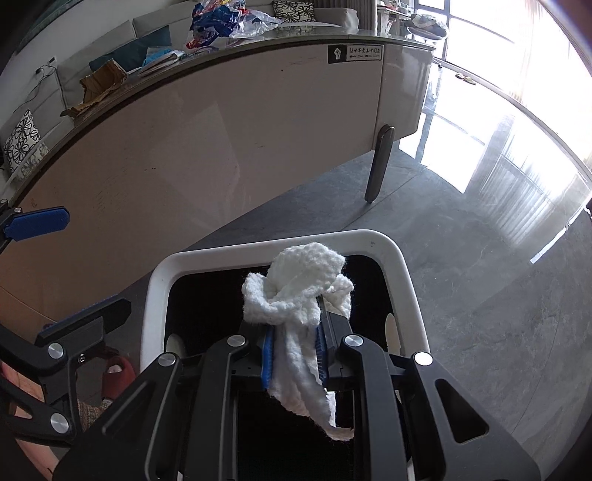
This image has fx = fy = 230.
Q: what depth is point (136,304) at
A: 44.7 centimetres
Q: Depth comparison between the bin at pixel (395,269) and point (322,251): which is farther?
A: The bin at pixel (395,269)
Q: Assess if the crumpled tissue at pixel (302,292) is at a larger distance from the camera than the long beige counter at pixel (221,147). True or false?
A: False
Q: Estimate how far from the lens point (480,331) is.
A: 35.3 centimetres
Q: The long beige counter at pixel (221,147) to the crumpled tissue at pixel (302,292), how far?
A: 22.4 centimetres
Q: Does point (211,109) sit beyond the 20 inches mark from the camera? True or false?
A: False
